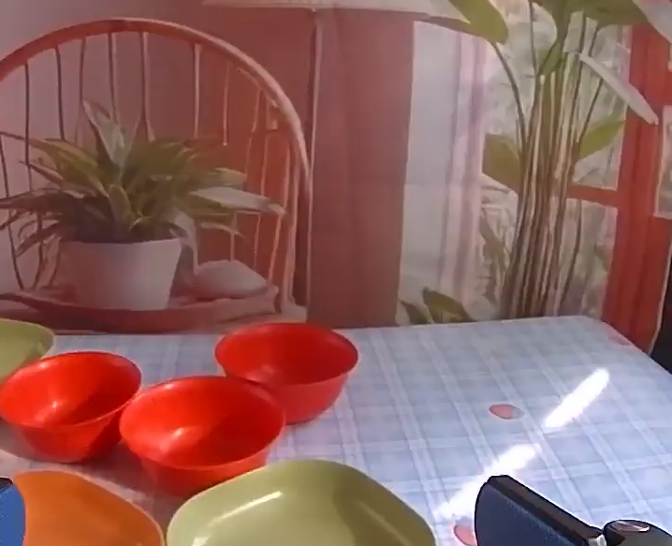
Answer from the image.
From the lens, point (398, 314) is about 879 millimeters away.
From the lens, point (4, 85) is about 686 millimeters away.
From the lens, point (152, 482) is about 481 millimeters away.
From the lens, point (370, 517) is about 438 millimeters away.
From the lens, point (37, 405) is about 524 millimeters away.
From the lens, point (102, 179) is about 745 millimeters away.
